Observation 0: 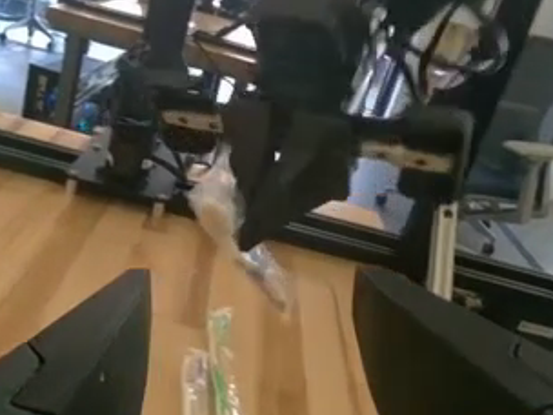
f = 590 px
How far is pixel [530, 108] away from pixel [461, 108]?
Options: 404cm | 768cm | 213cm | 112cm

213cm

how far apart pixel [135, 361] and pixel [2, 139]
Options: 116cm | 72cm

72cm

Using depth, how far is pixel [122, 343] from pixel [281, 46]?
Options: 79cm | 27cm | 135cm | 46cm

27cm

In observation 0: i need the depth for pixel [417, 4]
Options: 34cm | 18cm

34cm

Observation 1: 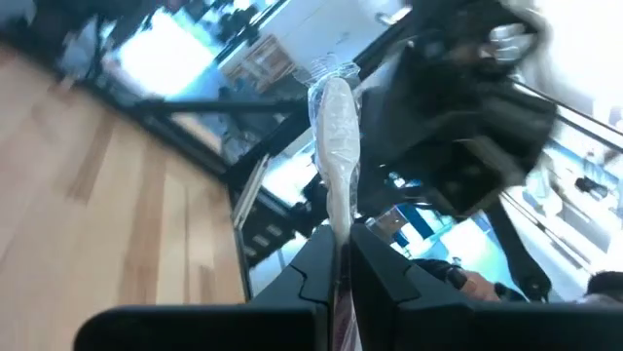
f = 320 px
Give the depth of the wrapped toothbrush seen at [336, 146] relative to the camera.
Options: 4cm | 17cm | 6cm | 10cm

10cm

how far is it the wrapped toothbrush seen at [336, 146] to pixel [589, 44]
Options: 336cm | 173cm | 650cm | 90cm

336cm

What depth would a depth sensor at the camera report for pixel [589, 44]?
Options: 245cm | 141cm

245cm

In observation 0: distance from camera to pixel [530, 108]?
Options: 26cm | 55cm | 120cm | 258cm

258cm

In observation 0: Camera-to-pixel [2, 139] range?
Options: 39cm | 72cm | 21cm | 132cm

72cm

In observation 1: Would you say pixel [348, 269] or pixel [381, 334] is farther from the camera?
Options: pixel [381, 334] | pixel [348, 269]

pixel [348, 269]

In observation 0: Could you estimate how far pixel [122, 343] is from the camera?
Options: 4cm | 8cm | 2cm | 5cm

8cm

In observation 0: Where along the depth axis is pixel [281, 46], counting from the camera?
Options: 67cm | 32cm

32cm

